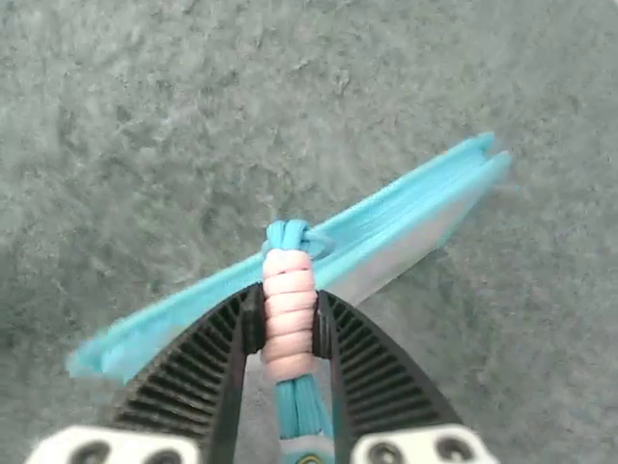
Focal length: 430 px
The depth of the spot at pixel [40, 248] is 27.3 centimeters.
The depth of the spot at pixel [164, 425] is 8.0 centimeters.
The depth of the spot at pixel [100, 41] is 29.3 centimeters.
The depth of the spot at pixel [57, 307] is 27.1 centimeters.
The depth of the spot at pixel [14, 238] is 27.1 centimeters.
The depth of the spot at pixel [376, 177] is 31.4 centimeters.
